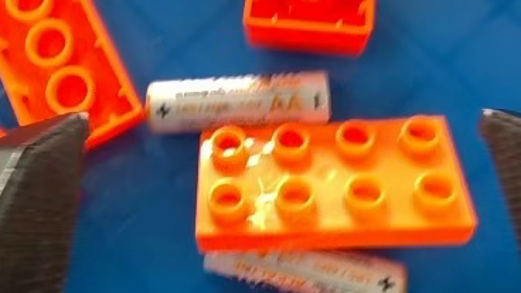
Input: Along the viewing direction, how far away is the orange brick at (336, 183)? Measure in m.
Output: Around 0.124 metres.
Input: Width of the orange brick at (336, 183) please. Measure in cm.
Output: Around 2.9 centimetres.
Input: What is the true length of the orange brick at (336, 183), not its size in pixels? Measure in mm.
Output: Around 58 millimetres.
